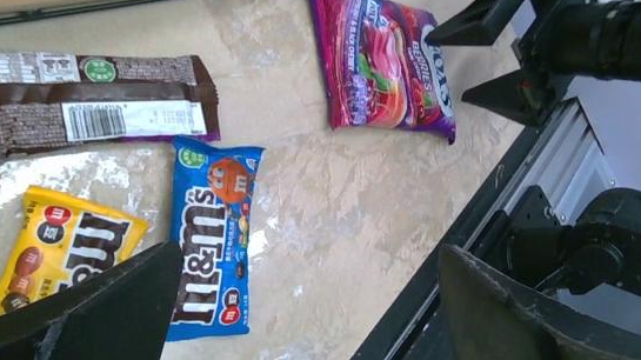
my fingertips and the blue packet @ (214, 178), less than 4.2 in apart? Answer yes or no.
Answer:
No.
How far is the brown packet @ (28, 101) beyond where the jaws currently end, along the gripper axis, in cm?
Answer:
11.3 cm.
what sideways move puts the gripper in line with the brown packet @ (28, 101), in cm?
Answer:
Left by 15.5 cm.
